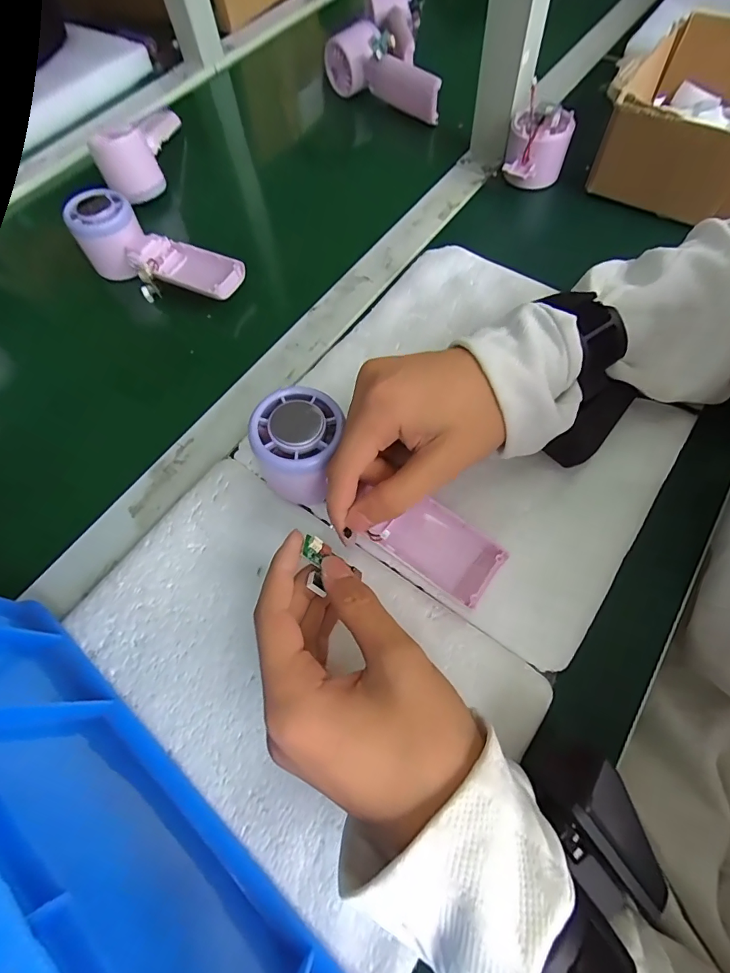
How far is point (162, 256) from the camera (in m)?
0.363
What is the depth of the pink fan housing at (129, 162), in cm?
48.4
